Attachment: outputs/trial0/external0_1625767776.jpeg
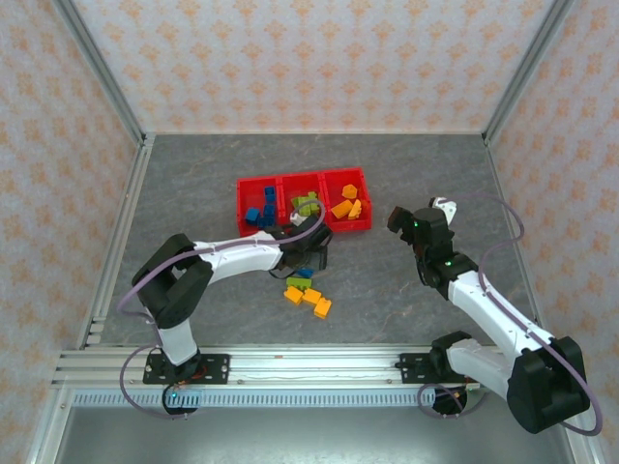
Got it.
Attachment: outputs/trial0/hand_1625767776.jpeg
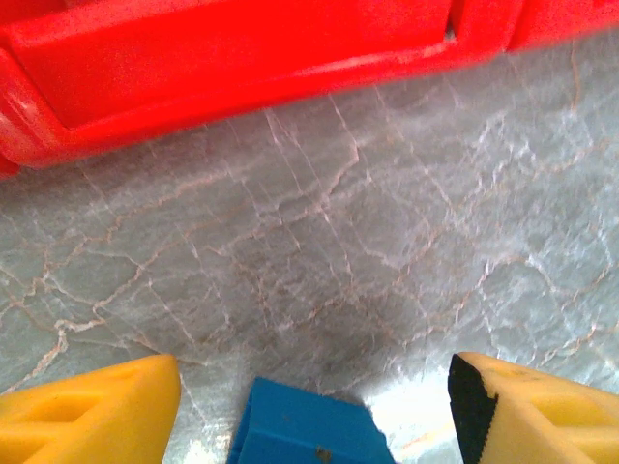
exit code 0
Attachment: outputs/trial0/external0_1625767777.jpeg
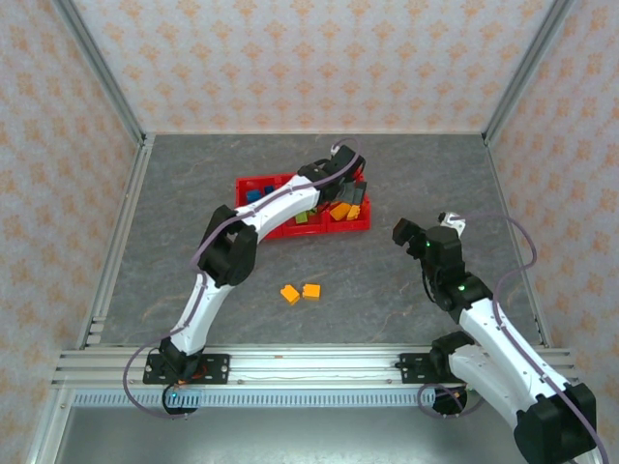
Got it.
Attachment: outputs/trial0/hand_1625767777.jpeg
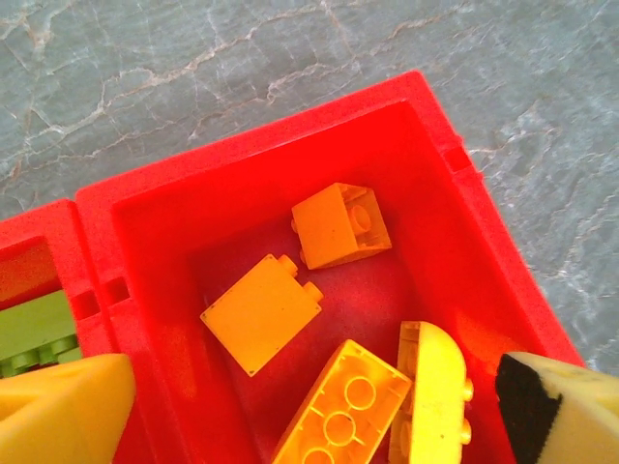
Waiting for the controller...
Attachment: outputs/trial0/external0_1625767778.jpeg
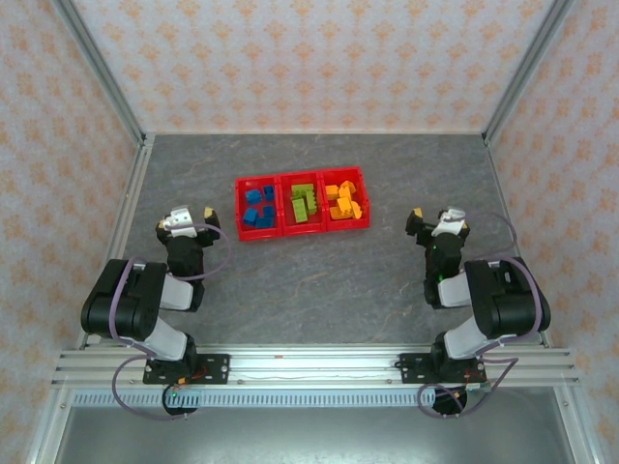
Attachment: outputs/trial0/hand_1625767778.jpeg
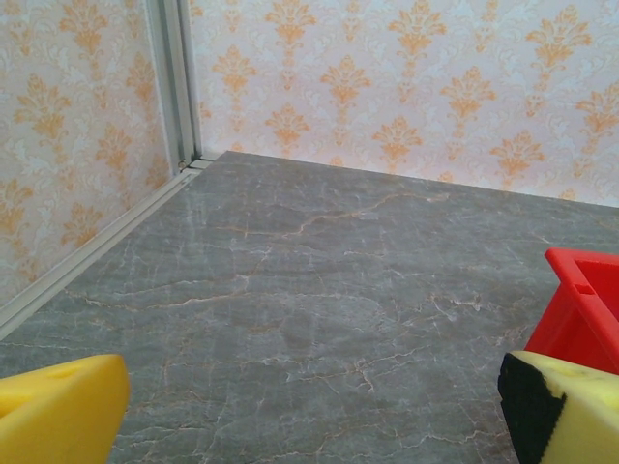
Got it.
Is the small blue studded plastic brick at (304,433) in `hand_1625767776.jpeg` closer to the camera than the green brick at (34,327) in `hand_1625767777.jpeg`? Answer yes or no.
yes
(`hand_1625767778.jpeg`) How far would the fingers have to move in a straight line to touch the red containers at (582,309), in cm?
15.1 cm
